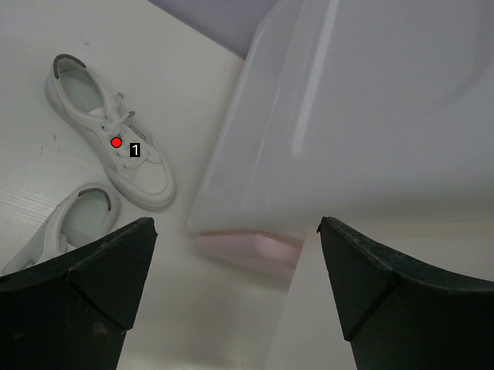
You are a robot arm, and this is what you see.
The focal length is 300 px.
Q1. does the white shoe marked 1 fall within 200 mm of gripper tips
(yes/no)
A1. No.

